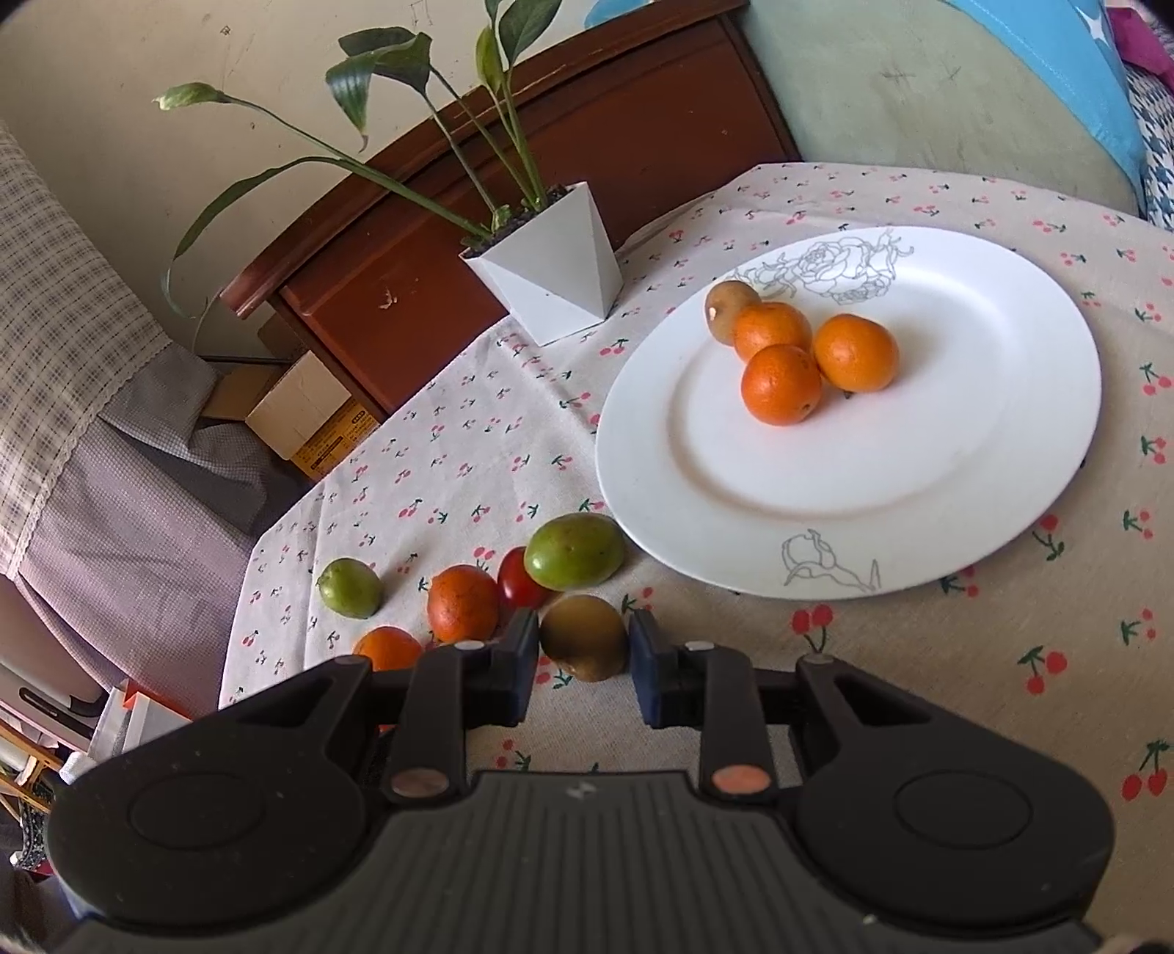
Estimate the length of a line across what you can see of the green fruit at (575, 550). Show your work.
True size ≈ 3.5 cm
Edges: (524, 557), (625, 544)
Apparent size = √((625 − 524)² + (557 − 544)²) = 102 px
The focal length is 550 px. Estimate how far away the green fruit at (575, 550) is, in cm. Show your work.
Depth = focal length × true size / apparent size = 550 × 3.5 / 102 = 18.9 cm
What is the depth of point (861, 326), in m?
0.16
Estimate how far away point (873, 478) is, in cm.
15.3
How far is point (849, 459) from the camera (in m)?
0.16
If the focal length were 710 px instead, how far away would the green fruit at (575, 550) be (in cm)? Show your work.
Depth = focal length × true size / apparent size = 710 × 3.5 / 102 = 24.4 cm
